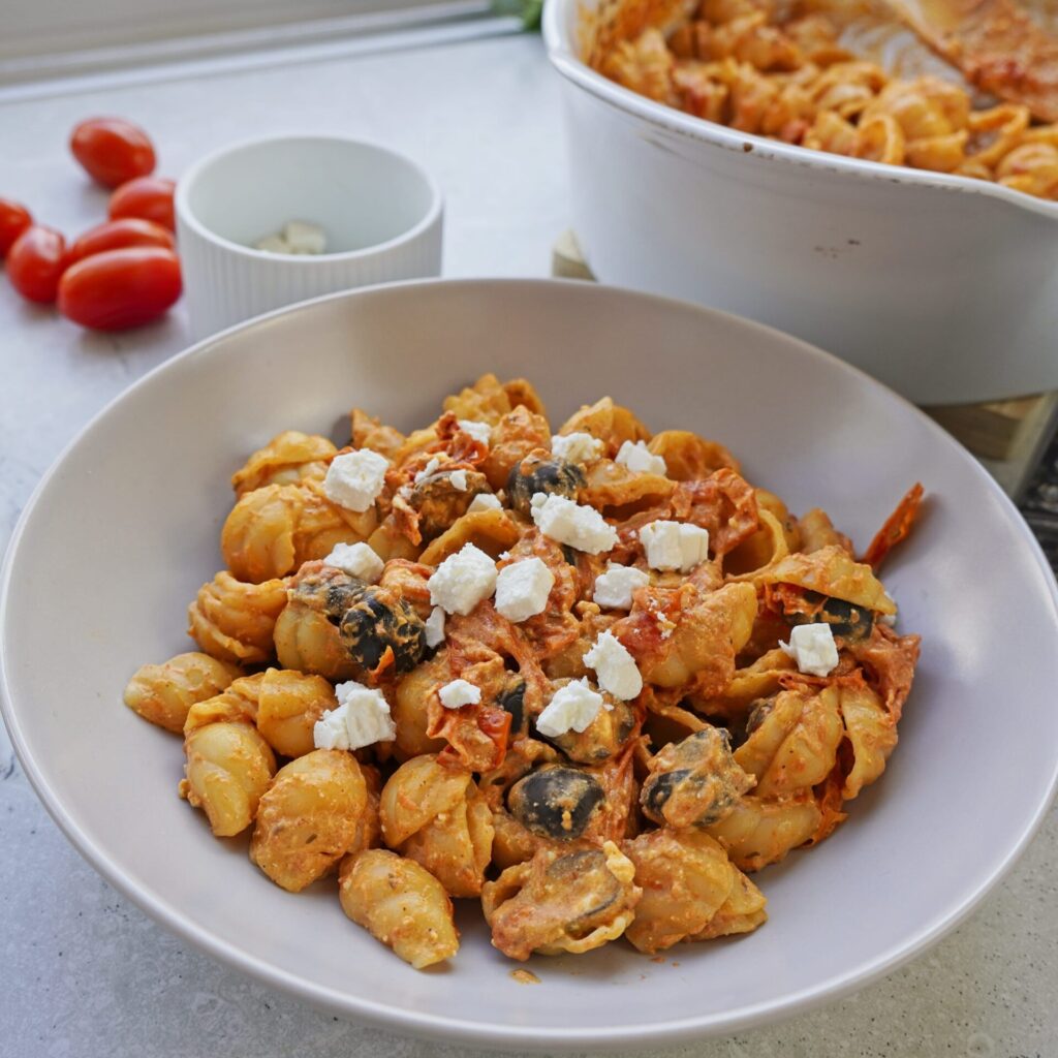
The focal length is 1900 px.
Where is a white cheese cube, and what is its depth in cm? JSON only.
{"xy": [572, 524], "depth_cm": 42.2}
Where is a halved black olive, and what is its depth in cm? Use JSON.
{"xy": [693, 781], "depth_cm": 38.2}
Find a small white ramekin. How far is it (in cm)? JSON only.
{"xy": [311, 190], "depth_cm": 56.6}
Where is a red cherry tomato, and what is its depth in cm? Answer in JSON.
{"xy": [120, 288], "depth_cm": 57.5}
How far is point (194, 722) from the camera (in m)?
0.396
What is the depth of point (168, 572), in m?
0.437
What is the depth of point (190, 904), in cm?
36.0
